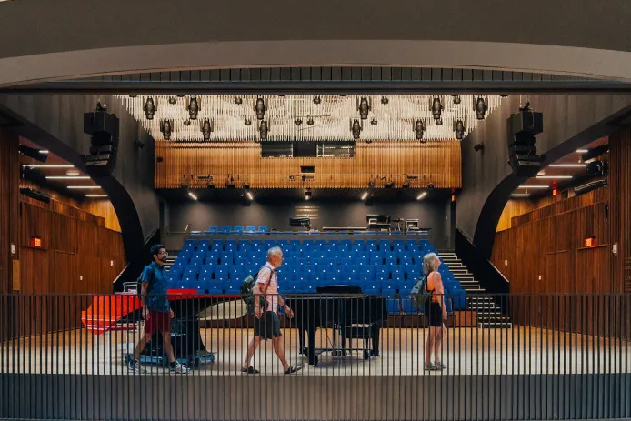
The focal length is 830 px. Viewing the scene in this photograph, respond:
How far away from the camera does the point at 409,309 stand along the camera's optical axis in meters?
13.4

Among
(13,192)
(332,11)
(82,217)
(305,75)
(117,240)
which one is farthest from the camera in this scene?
(117,240)

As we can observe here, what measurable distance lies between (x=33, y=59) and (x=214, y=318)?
10.6ft

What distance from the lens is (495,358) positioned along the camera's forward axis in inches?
346

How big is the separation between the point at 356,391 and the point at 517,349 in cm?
185

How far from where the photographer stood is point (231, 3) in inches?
310

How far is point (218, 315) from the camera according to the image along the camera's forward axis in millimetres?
8970

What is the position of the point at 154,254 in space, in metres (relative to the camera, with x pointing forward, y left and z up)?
(8.72, 1.70, -0.46)

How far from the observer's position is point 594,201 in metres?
17.0

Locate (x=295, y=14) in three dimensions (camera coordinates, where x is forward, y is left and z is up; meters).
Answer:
(7.83, 0.19, 1.87)

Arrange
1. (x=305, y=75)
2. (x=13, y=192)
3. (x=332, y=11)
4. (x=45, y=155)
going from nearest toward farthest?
(x=332, y=11) < (x=305, y=75) < (x=13, y=192) < (x=45, y=155)

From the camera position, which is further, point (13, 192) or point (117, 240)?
point (117, 240)

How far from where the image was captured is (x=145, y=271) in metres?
8.73

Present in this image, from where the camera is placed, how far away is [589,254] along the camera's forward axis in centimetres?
1709

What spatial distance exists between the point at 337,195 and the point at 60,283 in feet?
26.2

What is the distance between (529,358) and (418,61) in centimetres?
331

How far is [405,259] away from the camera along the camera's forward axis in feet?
57.0

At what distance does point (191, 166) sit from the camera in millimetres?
22315

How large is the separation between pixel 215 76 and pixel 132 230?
33.6ft

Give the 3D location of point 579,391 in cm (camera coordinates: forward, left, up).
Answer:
(876, -270, -185)

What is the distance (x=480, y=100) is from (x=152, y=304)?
1000 cm

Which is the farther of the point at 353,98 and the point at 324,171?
the point at 324,171

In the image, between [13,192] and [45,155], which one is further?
[45,155]
